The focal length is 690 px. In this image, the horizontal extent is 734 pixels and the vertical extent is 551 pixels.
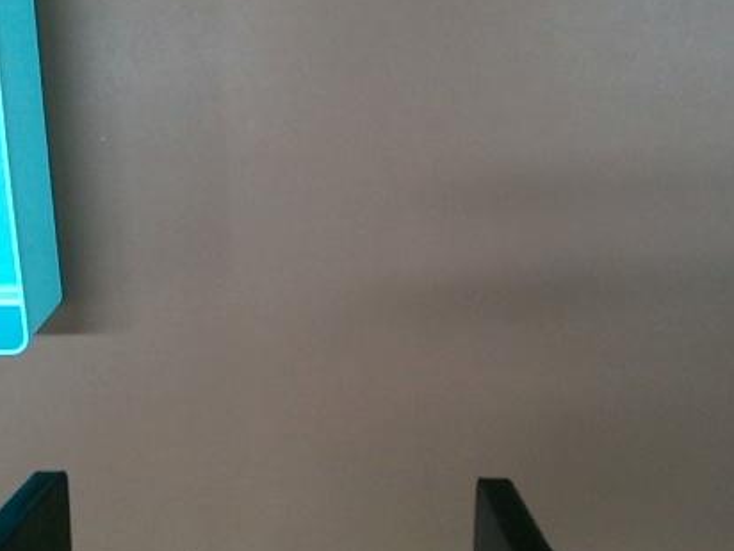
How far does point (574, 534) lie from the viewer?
702 mm

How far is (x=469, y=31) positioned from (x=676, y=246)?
26.7 centimetres

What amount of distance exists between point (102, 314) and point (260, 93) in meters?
0.25

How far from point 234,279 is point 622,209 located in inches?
13.78

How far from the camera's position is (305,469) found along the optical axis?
66.8 cm

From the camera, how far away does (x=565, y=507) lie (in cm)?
69.4

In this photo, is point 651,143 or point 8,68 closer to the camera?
point 8,68

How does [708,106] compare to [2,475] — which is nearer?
[708,106]

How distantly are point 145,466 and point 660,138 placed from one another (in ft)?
1.83

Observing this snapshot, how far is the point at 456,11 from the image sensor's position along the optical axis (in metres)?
0.57

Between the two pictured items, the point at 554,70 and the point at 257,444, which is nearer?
the point at 554,70

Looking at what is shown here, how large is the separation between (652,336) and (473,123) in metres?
0.26

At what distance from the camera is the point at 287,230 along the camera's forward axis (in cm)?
60.9

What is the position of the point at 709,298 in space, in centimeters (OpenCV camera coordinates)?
(31.0, 2.0, 64.9)

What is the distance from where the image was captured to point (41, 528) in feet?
0.44

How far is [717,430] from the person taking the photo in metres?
0.68

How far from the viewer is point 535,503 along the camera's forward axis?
0.69 m

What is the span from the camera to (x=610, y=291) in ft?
2.10

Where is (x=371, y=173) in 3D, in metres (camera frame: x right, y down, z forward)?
(0.003, -0.089, 0.602)

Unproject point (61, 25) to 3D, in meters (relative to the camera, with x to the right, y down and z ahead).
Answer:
(-0.257, -0.210, 0.555)

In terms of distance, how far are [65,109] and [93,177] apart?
62 mm

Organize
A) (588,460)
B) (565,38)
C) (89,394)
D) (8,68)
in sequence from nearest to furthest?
(8,68) → (565,38) → (89,394) → (588,460)

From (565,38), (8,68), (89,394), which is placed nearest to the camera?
(8,68)
